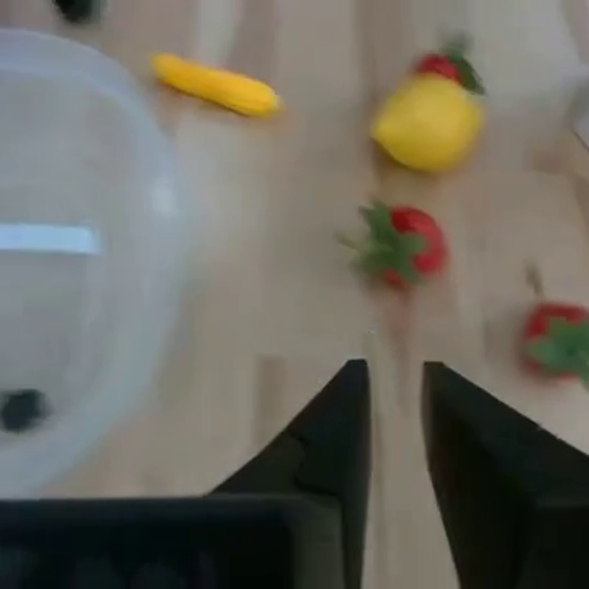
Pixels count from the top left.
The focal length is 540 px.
Q1. The gripper needs to line up with the lemon; what side-to-side move does that take? Give it in inches.
A1. Right by 0.8 inches

Q2. The lemon: still ahead of the fingertips after they advance 9 inches in the direction they face? (yes/no)
A2. No

Q3. What vertical correction in the tool frame aligns the tool tip with the lemon? Give it in inches.
A3. Up by 1.6 inches

